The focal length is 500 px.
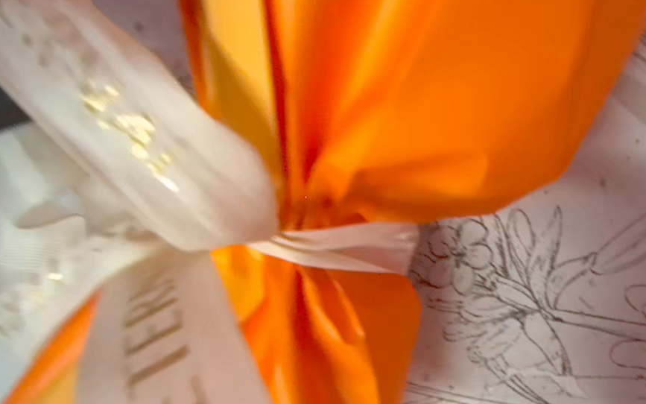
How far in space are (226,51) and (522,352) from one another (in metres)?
0.11

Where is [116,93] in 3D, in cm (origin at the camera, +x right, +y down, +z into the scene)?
(-3.5, -1.8, 10.1)

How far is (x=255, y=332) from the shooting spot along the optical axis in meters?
0.12

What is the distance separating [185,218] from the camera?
10.5 centimetres

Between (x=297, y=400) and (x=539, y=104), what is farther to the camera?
(x=297, y=400)

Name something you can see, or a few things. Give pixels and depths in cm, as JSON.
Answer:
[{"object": "paper", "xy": [430, 7], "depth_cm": 8.9}]

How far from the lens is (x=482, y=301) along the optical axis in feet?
0.48

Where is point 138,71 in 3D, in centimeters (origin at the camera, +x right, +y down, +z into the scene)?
(-3.2, -2.2, 10.2)

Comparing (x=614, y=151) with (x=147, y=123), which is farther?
(x=614, y=151)

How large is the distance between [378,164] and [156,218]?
0.144 ft

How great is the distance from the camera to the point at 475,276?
5.89 inches

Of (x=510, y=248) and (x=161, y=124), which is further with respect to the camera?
(x=510, y=248)

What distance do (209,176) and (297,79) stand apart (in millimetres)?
24

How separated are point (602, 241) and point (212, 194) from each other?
10.5 centimetres

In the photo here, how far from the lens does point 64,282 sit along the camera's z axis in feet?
0.47

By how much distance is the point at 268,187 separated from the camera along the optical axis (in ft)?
0.37

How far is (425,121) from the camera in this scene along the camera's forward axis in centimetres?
10.0

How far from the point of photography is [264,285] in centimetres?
12.6
